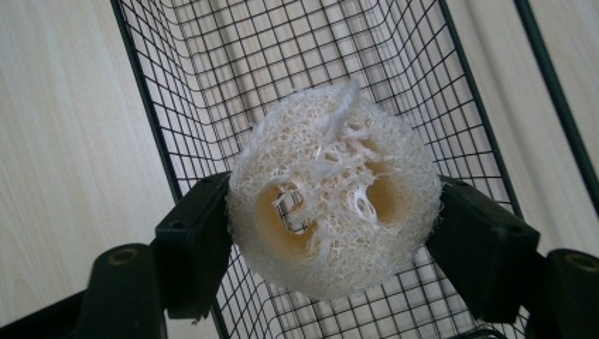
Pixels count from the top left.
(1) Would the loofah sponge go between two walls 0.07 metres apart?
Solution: yes
